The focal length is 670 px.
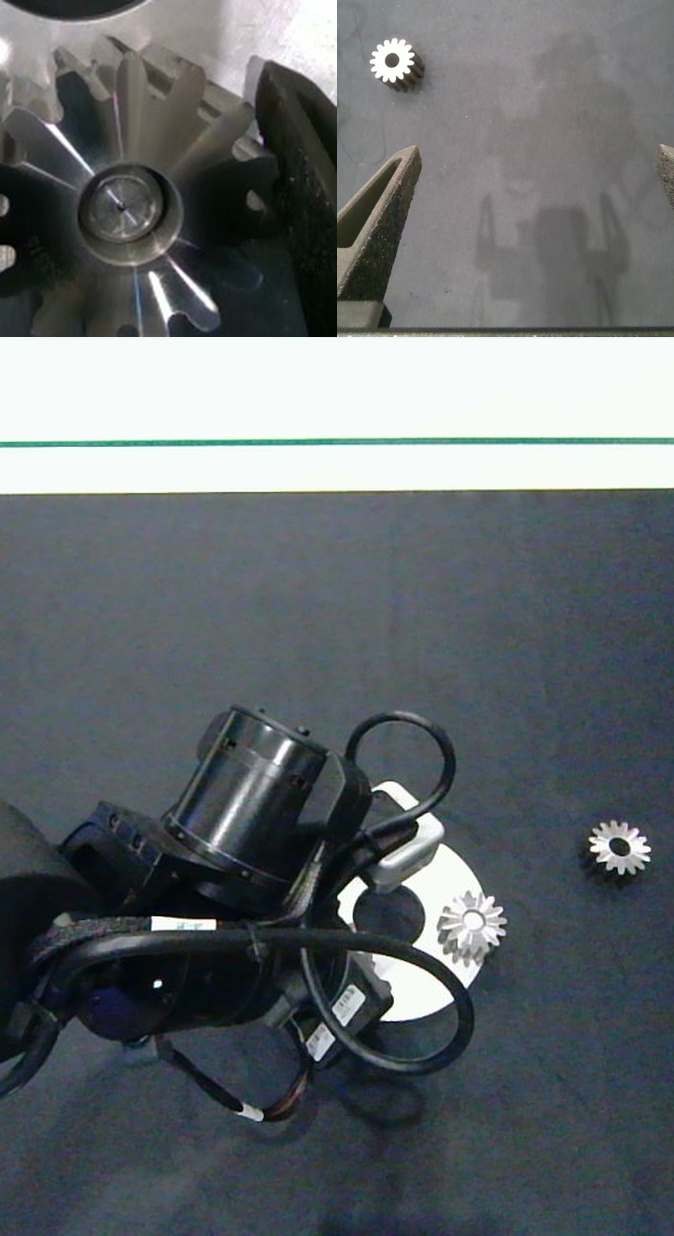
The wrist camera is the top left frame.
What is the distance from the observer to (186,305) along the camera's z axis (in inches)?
4.41

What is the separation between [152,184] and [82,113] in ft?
0.05

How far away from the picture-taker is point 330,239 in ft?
0.32

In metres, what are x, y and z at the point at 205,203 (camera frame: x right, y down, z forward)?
(0.005, 0.005, 0.108)

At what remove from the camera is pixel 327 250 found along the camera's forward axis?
9.6 centimetres

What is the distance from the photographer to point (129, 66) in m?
0.10

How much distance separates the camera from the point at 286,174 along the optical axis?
0.11 metres

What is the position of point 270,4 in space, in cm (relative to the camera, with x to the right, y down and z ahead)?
(2.0, -3.2, 13.3)

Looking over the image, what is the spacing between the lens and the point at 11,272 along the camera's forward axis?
0.351 feet

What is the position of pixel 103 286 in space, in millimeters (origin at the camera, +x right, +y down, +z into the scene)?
(-11, 19, 109)

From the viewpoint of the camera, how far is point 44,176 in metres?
0.10

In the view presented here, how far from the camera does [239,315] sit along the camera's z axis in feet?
0.54

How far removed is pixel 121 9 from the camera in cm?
13.2
